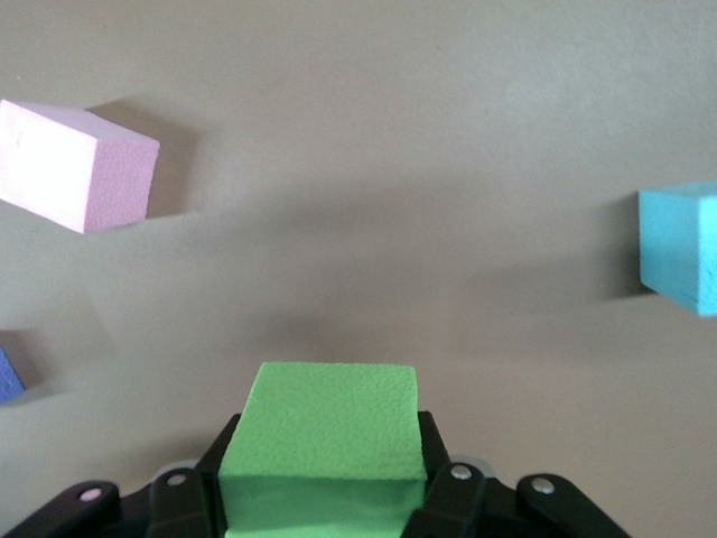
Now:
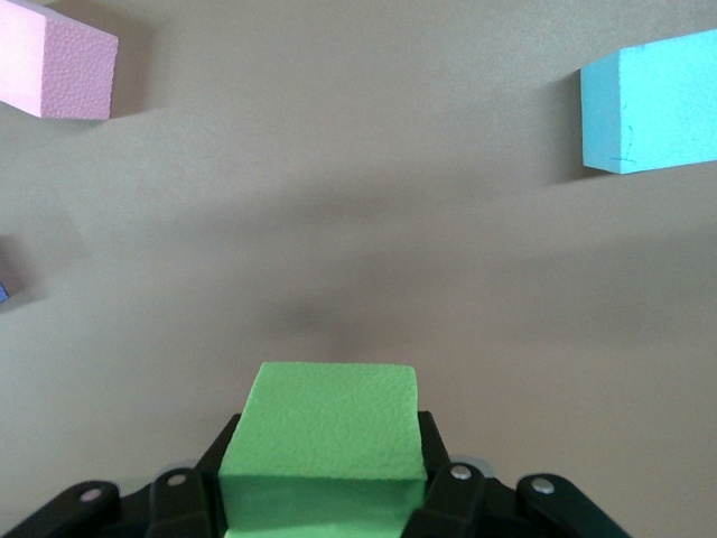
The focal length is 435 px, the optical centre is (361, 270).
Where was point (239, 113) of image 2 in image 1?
[283, 219]
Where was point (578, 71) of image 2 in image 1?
[636, 192]
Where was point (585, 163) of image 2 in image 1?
[643, 281]
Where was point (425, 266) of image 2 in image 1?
[474, 373]
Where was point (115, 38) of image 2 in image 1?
[157, 143]
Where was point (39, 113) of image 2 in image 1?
[82, 229]
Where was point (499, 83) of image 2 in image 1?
[555, 200]
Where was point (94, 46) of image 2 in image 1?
[137, 155]
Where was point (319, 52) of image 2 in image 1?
[371, 163]
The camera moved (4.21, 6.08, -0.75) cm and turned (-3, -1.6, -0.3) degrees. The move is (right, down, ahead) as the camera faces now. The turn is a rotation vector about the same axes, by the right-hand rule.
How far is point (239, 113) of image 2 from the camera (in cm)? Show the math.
In image 1: (283, 219)
Lens distortion: small
Corrected for the turn = (283, 219) rotated by (3, 1.6, 0.3) degrees = (295, 196)
Disparity in y = 196 - 113 = 83 px
Pixels from centre = 196 - 270 = -74 px
Depth = (focal length * move down - pixels from centre * move ahead) / disparity = (435 * 6.08 - (-74) * (-0.75)) / 83 = (2644.8 - 55.5) / 83 = 2589.3 / 83 = 31.2 cm
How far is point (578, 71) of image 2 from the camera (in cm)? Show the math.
In image 1: (636, 192)
Lens distortion: small
Corrected for the turn = (636, 192) rotated by (3, 1.6, 0.3) degrees = (657, 168)
Disparity in y = 168 - 71 = 97 px
Pixels from centre = 168 - 270 = -102 px
Depth = (focal length * move down - pixels from centre * move ahead) / disparity = (435 * 6.08 - (-102) * (-0.75)) / 97 = (2644.8 - 76.5) / 97 = 2568.3 / 97 = 26.5 cm
